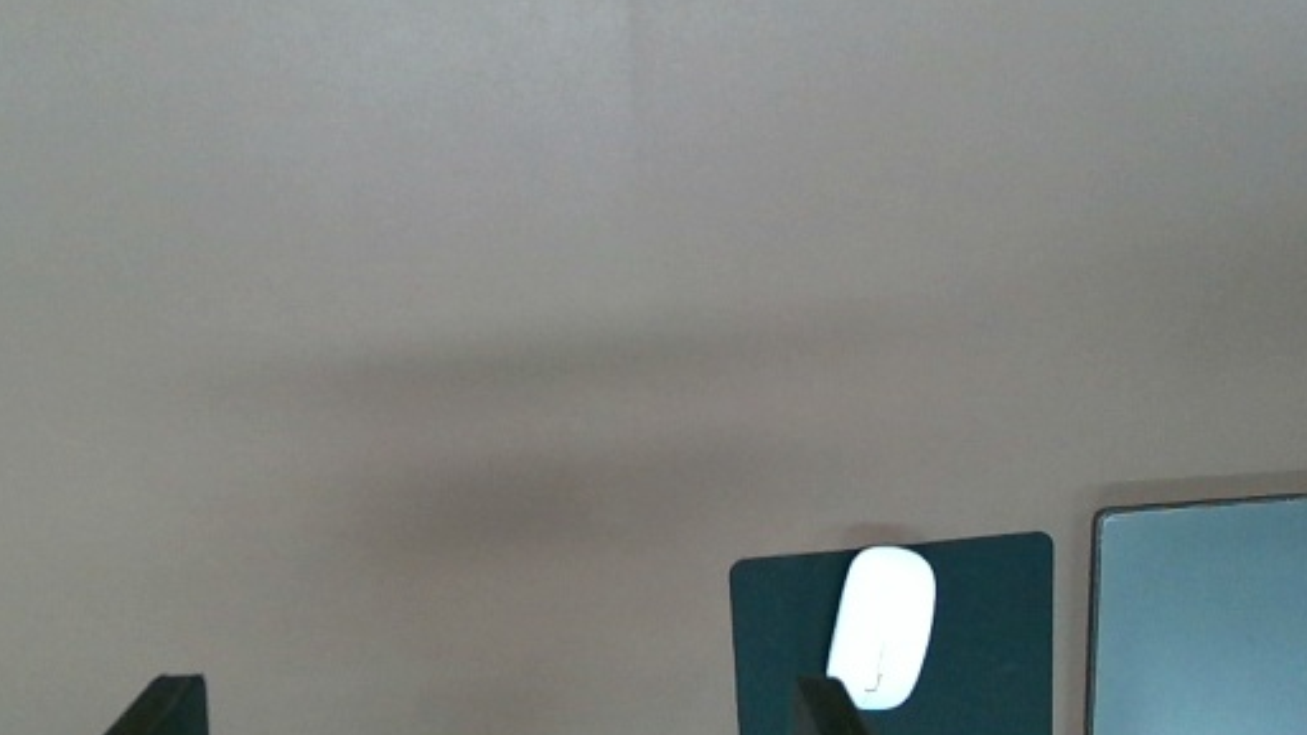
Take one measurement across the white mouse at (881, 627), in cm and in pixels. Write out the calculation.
Physical span ≈ 5.9 cm
Opposite edges: (838, 618), (930, 639)
Span in the image = √((930 - 838)² + (639 - 618)²) = 94 px
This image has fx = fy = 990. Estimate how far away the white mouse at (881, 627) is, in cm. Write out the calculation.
Distance from the camera = focal length × physical span / span in the image = 990 × 5.9 / 94 = 62.1 cm
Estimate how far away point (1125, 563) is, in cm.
61.7
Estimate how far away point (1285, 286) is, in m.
0.588
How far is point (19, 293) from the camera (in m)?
0.587
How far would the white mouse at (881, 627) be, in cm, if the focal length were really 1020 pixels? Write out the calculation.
Distance from the camera = focal length × physical span / span in the image = 1020 × 5.9 / 94 = 64.0 cm
